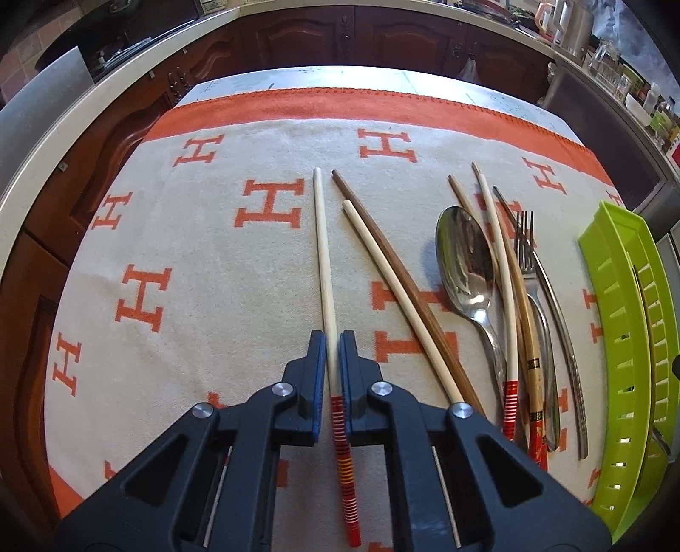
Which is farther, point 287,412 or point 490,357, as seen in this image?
point 490,357

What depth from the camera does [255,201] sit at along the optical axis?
0.17m

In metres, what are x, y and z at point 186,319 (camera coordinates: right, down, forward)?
(-0.087, 0.031, 0.135)

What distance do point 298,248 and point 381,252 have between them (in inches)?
1.91

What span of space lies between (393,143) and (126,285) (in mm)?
239

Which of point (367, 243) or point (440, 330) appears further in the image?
point (367, 243)

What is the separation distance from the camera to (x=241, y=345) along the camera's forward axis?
128 millimetres

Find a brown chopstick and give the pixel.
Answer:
[393, 257]

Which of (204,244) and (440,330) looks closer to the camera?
(440,330)

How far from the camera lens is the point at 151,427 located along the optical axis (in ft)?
0.34

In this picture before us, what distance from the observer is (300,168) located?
18.7cm

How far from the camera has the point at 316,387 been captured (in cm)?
8.3

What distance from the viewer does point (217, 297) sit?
0.463 feet

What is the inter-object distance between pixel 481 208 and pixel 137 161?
13.37 inches

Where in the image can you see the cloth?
(191, 237)

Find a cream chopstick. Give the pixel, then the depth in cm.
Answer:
[322, 254], 15.2 cm

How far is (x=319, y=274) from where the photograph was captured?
0.482 feet

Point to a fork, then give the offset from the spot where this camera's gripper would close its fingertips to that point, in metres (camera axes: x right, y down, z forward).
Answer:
[525,251], offset (0.136, -0.046, 0.017)

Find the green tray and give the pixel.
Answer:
(612, 271)

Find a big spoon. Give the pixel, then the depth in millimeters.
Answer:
[465,258], 128 millimeters

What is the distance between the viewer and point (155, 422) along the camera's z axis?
10.5cm

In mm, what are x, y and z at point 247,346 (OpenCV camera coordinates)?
(-45, 42, 128)

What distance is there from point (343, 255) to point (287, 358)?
0.07m
